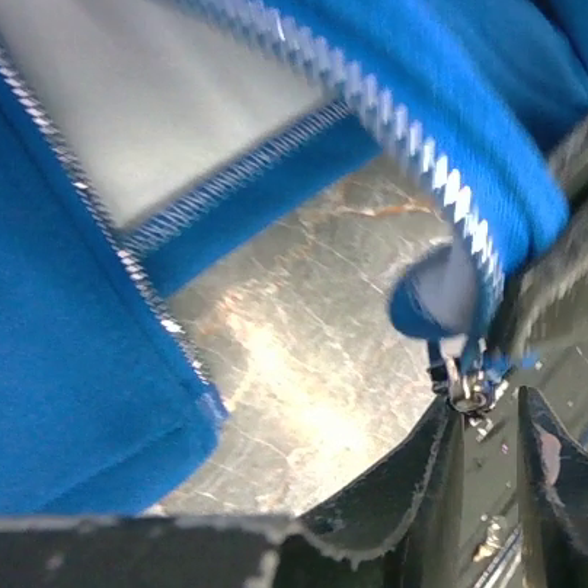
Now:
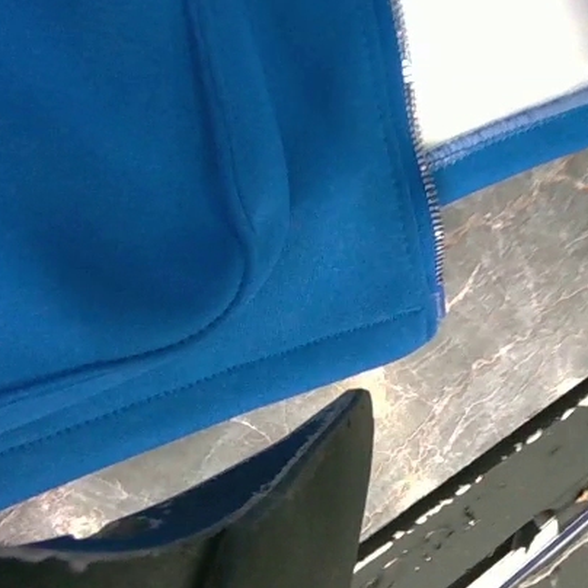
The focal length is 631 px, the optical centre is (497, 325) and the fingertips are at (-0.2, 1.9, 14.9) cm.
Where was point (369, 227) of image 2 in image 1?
[65, 350]
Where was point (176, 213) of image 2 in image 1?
out of view
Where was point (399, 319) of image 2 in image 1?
[153, 447]
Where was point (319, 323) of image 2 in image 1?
[33, 486]
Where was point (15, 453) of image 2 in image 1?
out of view
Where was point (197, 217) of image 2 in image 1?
out of view
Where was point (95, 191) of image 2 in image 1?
out of view
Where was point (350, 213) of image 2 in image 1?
[24, 341]
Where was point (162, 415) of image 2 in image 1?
out of view
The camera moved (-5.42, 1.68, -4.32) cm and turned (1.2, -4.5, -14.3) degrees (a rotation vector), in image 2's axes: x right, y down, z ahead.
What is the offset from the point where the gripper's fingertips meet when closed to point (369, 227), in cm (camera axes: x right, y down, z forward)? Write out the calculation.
In image 1: (65, 350)
Lens distortion: small
With the camera's turn undone = (65, 350) rotated by (-1.2, 4.5, 14.3) degrees = (139, 265)
Parallax in x = 139 - 369 = -230 px
Pixels from centre = 139 - 497 = -358 px
Depth = (focal length * move right - pixels from centre * move ahead) / parallax = (631 * (-5.42) - (-358) * (-4.32)) / (-230) = (-3420.02 - 1546.56) / (-230) = -4966.58 / (-230) = 21.6 cm
Right of the camera = (x - centre x) * depth / focal length = (369 - 497) * 21.6 / 631 = -4.4 cm
Down from the camera = (y - centre y) * depth / focal length = (227 - 325) * 21.6 / 631 = -3.4 cm
From the fingertips = (right, down, depth) - fingertips = (-4.4, -3.4, 21.6) - (-0.2, 1.9, 14.9) = (-4.2, -5.3, 6.7) cm
Is that point where the fingertips would close? no
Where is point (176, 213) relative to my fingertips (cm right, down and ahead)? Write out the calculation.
In image 1: out of view, so can't triangulate
Depth: about 16.4 cm
Right of the camera = (x - centre x) * depth / focal length = (176 - 497) * 16.4 / 631 = -8.3 cm
Down from the camera = (y - centre y) * depth / focal length = (213 - 325) * 16.4 / 631 = -2.9 cm
From the fingertips = (right, down, depth) - fingertips = (-8.3, -2.9, 16.4) - (-0.2, 1.9, 14.9) = (-8.1, -4.8, 1.5) cm
Is that point where the fingertips would close? no
